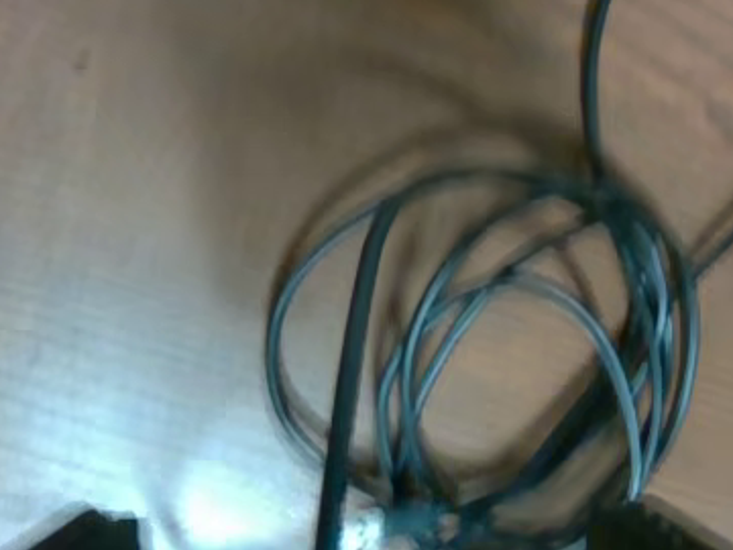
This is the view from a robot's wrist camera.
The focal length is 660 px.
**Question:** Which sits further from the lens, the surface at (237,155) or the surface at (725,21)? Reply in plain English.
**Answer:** Out of the surface at (725,21) and the surface at (237,155), the one further from the camera is the surface at (725,21).

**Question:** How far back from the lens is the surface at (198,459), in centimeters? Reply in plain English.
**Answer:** Along the camera's viewing axis, the surface at (198,459) is 21.8 cm out.

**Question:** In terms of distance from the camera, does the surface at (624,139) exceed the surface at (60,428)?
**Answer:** Yes.

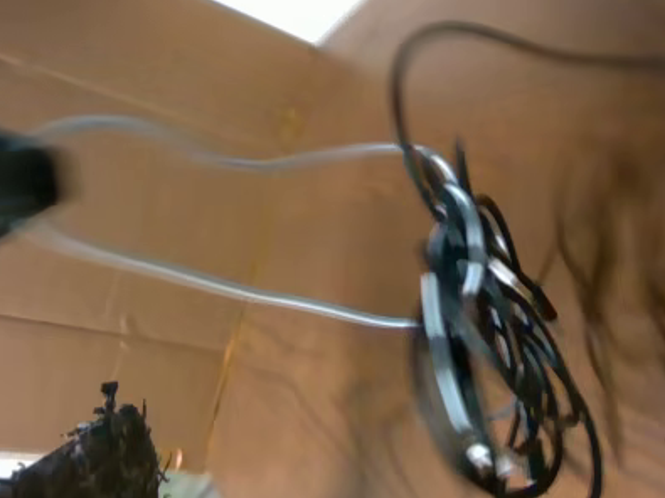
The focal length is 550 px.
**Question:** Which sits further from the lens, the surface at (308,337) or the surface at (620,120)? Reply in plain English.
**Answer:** Out of the surface at (620,120) and the surface at (308,337), the one further from the camera is the surface at (308,337).

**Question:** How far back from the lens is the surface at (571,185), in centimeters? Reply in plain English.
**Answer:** Along the camera's viewing axis, the surface at (571,185) is 32.4 cm out.

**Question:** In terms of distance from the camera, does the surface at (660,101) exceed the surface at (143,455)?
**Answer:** Yes.

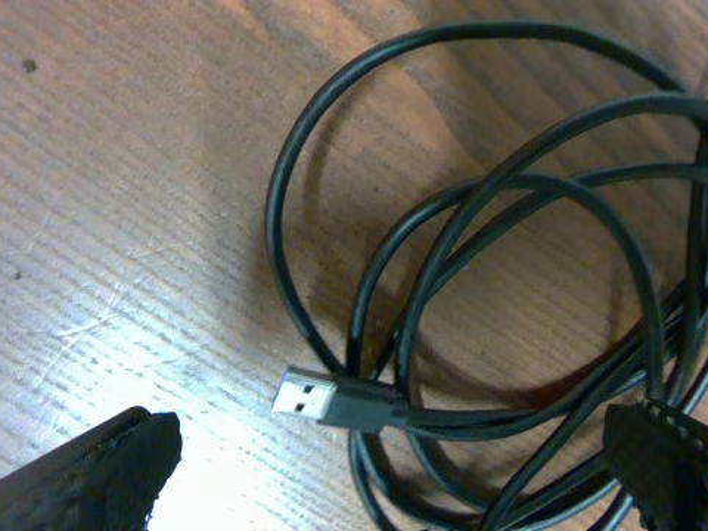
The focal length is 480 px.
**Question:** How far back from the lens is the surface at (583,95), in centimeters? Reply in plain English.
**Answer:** Along the camera's viewing axis, the surface at (583,95) is 15.3 cm out.

